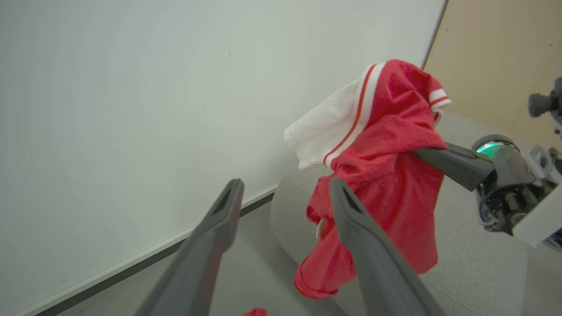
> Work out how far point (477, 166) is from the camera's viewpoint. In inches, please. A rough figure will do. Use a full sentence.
In this image, the depth of point (477, 166) is roughly 7 in.
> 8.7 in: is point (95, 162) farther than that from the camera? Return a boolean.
True
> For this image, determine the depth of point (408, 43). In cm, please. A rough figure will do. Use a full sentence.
Seen from the camera, point (408, 43) lies at a depth of 120 cm.
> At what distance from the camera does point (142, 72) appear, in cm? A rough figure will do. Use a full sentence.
In this image, the depth of point (142, 72) is roughly 46 cm.
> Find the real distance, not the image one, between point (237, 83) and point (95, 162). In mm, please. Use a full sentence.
In the real scene, point (237, 83) and point (95, 162) are separated by 408 mm, point to point.
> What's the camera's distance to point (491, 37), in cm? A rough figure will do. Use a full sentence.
From where the picture was taken, point (491, 37) is about 97 cm away.
